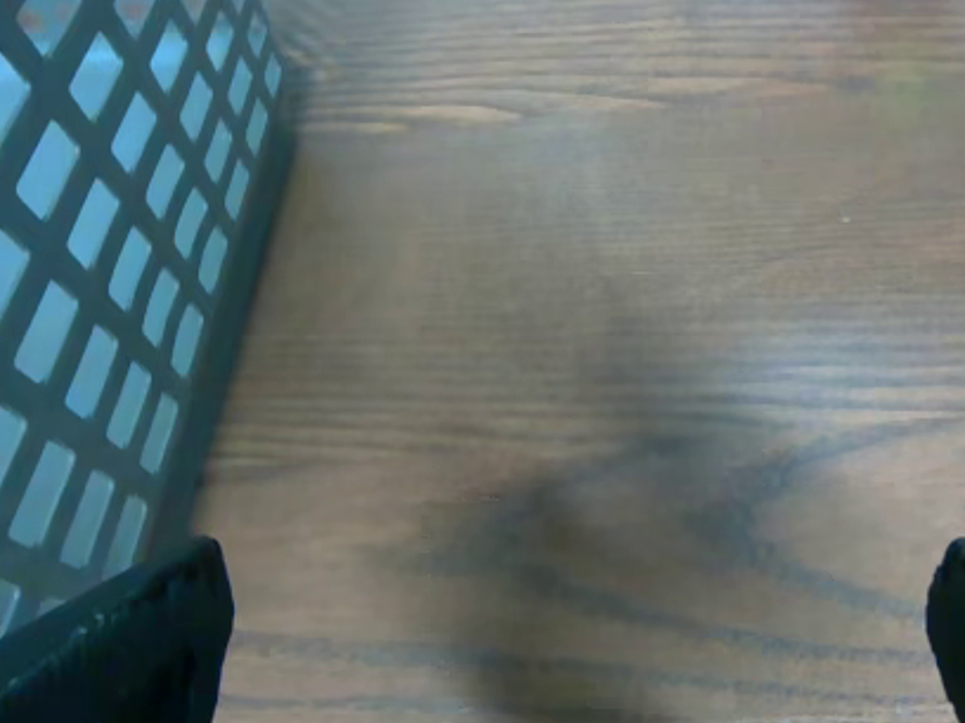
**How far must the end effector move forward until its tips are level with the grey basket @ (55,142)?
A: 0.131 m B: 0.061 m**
A: 0.131 m

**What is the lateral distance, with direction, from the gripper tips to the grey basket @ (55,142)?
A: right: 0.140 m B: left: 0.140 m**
B: left: 0.140 m

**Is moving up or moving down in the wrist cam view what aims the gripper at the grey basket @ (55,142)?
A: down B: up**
B: up

